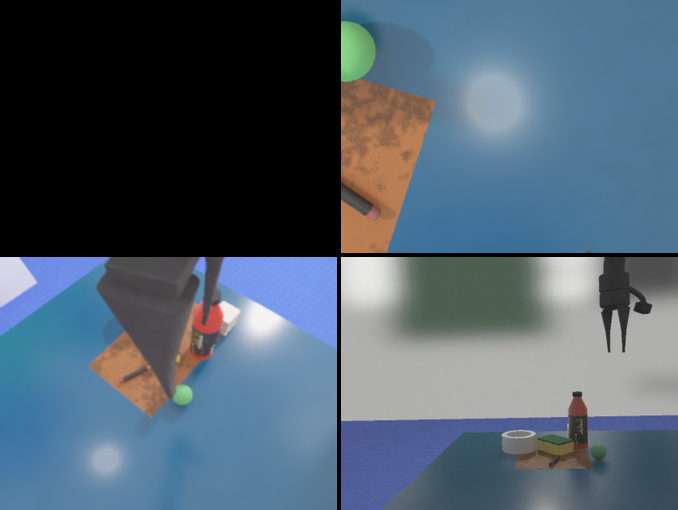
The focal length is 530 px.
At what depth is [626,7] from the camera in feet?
1.306

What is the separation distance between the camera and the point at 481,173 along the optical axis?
0.434 m

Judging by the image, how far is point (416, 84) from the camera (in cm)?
39.8

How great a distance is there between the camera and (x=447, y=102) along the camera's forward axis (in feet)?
1.336

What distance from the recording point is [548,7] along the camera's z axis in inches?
15.35

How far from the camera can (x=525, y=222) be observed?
1.498 ft

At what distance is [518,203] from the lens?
0.449 m

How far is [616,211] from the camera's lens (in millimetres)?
463

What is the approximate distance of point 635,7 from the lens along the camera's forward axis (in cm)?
39.9
